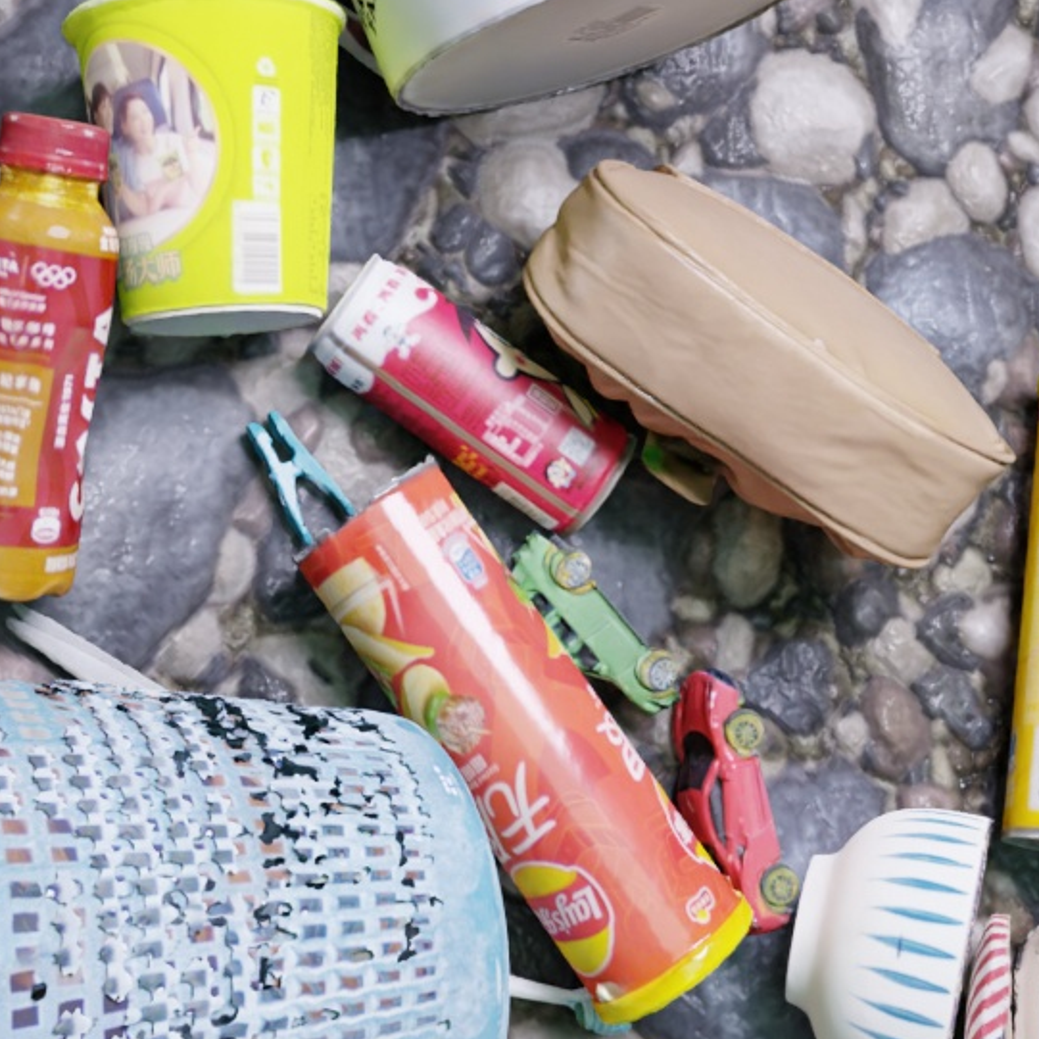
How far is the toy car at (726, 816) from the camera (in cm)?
71.5
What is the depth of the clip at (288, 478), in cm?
71.7
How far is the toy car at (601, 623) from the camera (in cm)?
71.9
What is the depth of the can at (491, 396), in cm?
72.3
